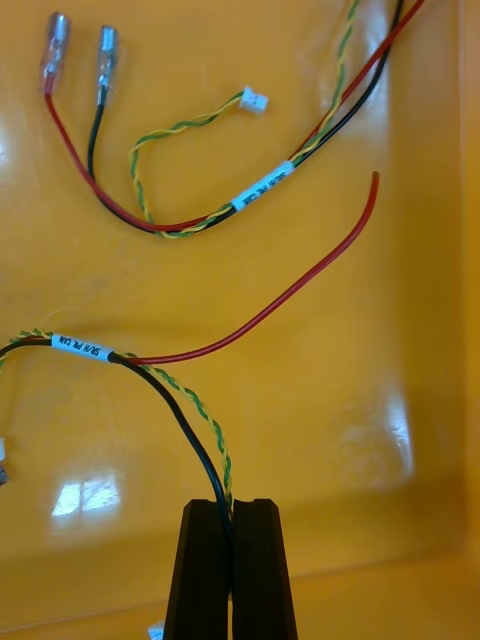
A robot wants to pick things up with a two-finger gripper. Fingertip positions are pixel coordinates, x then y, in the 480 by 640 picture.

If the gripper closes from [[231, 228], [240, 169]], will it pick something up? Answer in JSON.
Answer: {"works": false, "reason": "slips"}

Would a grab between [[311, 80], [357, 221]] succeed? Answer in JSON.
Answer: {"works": false, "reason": "slips"}

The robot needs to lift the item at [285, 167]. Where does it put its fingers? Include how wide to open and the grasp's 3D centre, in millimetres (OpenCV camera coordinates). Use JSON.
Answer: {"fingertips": [[228, 148], [257, 243]], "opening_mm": 34, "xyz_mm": [4, -42, 137]}

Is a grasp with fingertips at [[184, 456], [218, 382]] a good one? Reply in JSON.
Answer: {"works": true}

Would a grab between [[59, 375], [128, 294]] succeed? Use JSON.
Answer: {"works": false, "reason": "slips"}

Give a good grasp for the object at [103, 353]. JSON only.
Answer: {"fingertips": [[150, 449], [221, 374]]}

